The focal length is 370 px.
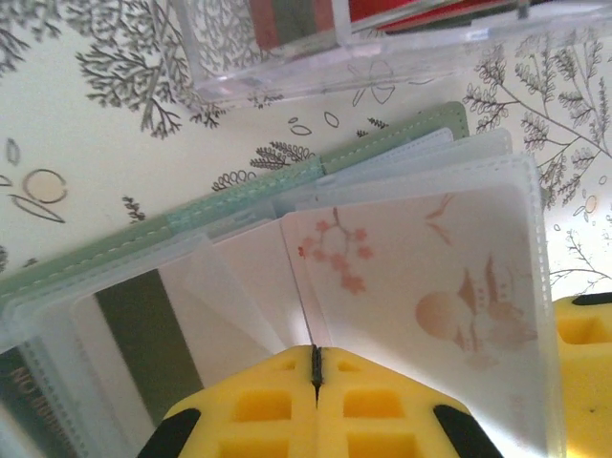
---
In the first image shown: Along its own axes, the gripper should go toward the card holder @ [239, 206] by 2.0 centimeters left and 3.4 centimeters up.
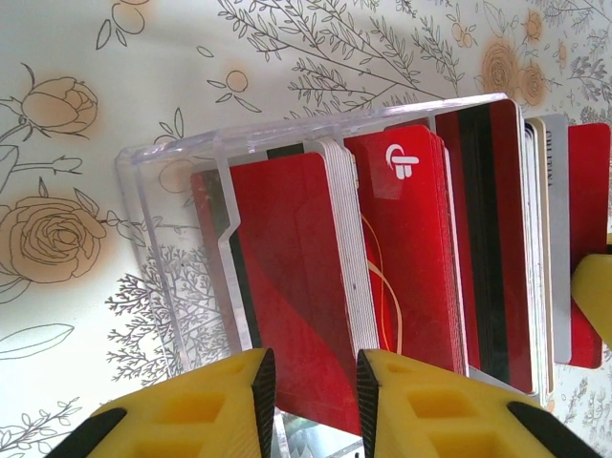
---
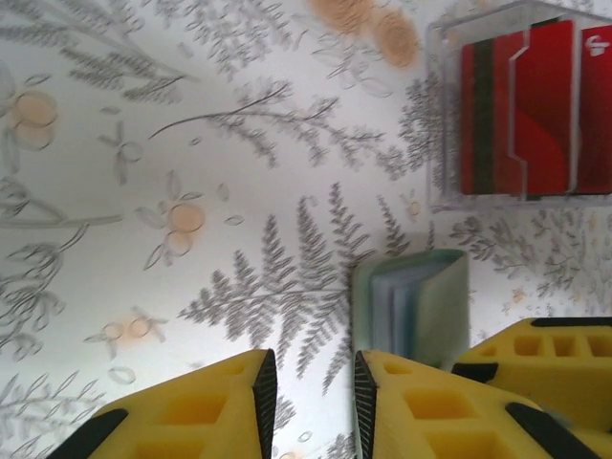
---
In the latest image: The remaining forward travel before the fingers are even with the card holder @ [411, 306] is 6.4 centimeters.
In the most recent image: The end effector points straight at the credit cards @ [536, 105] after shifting 11.7 centimeters right and 4.6 centimeters up.
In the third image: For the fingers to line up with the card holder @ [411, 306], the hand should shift 4.3 centimeters right.
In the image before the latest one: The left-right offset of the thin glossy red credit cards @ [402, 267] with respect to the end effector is 2.8 centimeters right.
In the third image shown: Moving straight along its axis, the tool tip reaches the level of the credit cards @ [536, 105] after 13.4 centimeters.
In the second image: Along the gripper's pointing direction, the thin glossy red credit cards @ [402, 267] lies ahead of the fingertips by 3.3 centimeters.
